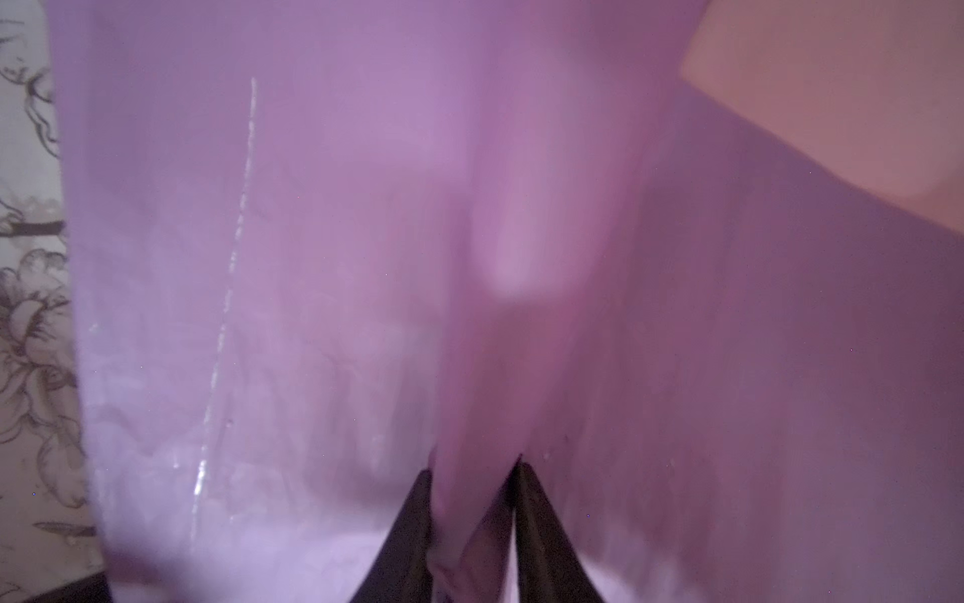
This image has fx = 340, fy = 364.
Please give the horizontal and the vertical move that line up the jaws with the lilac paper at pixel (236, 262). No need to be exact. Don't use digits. Left six centimetres, up six centimetres
